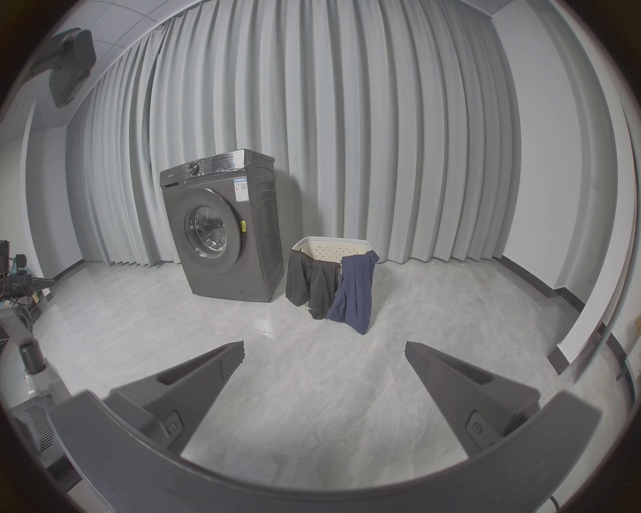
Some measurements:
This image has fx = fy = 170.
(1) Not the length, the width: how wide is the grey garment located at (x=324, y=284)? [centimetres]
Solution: 12.0 cm.
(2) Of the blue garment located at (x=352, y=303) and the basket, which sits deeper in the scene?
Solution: The basket.
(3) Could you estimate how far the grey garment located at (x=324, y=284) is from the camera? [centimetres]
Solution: 77.6 cm.
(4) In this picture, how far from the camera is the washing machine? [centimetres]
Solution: 70.6 cm.
